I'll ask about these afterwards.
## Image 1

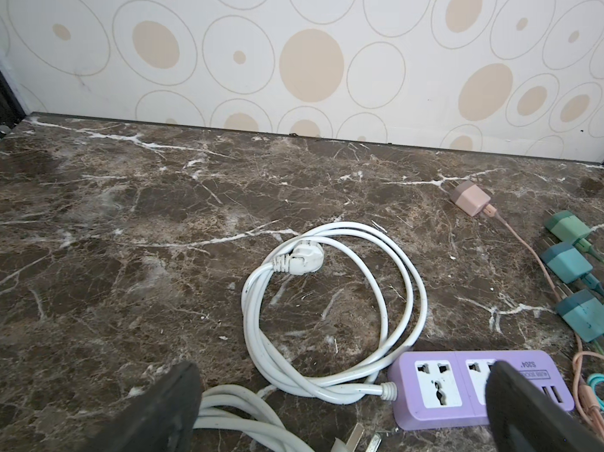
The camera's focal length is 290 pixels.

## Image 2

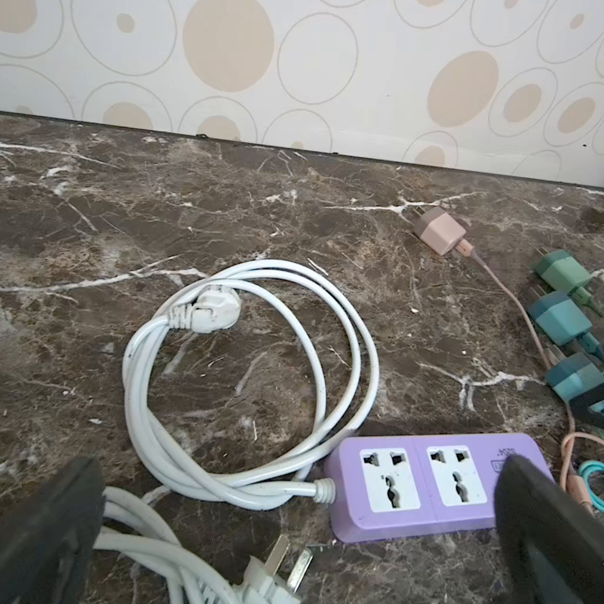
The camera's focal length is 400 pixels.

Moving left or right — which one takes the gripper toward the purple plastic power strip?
Right.

